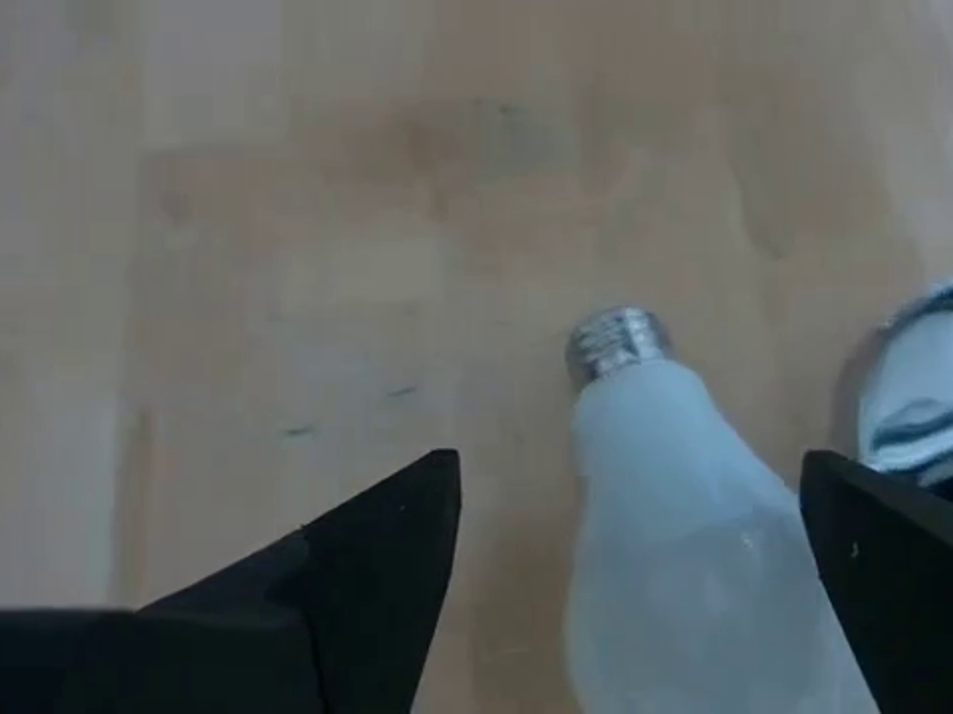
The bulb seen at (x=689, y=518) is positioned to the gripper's right.
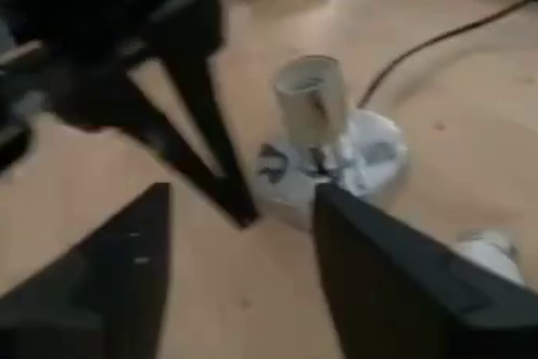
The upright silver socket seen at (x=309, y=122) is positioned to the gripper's right.
